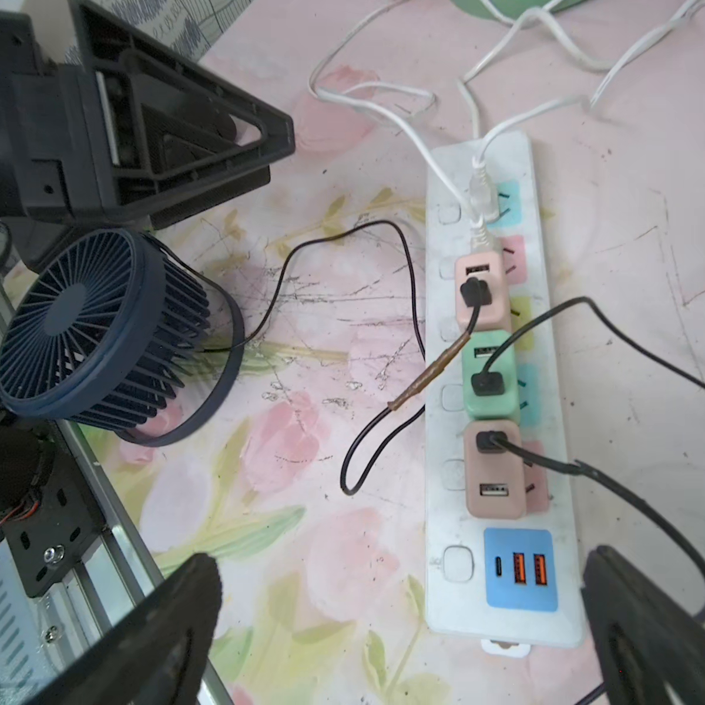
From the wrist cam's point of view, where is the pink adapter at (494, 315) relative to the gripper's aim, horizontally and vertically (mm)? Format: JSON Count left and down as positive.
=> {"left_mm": -51, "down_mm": -8}
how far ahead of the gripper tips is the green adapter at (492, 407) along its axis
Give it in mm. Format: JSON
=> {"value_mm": 101}
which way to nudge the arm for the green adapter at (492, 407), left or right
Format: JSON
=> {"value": "right"}
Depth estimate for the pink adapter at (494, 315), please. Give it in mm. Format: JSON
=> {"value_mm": 211}
